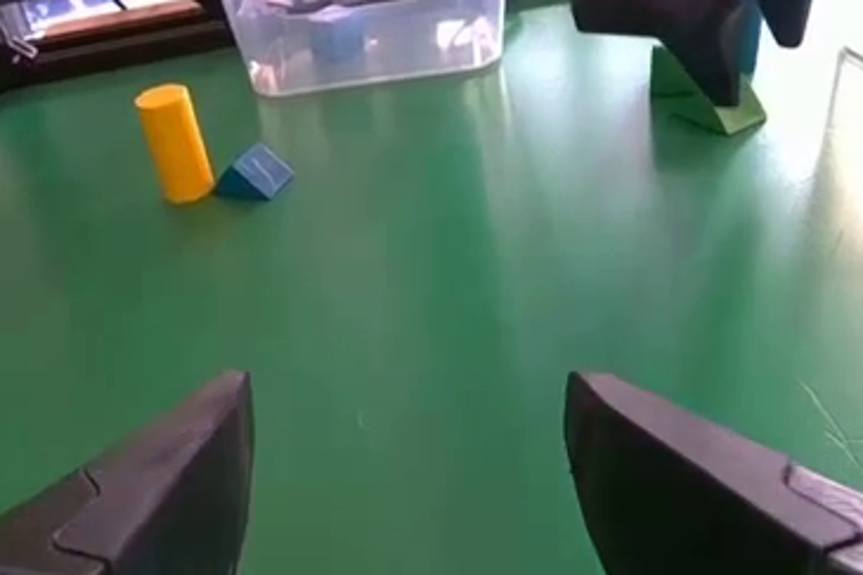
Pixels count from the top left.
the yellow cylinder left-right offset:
Left by 11 cm
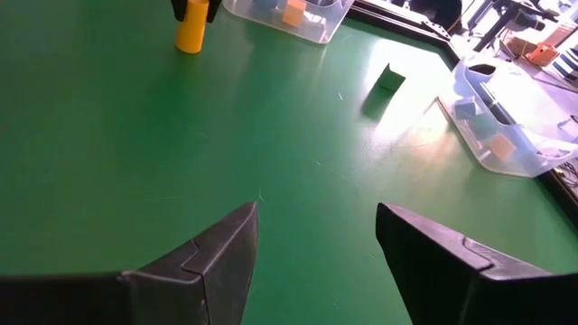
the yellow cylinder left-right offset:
Left by 13 cm
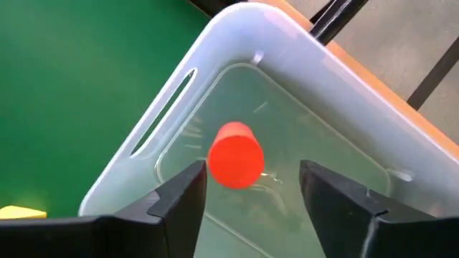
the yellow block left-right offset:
Left by 19 cm
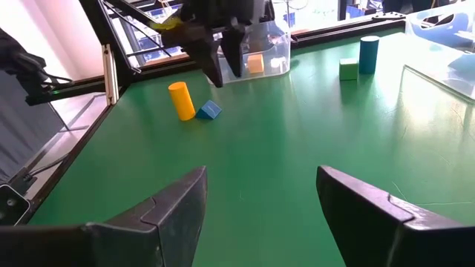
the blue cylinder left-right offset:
Right by 22 cm
